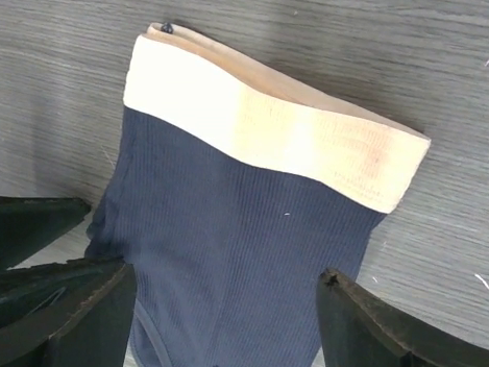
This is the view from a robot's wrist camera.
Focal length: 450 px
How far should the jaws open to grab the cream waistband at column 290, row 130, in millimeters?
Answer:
42 mm.
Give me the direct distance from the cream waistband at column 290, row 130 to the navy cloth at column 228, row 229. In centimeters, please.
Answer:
6.8 cm.
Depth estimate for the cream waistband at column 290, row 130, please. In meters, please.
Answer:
0.192 m.
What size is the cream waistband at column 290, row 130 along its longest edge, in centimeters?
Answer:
13.2 cm.
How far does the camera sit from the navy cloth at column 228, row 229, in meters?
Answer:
0.237 m.
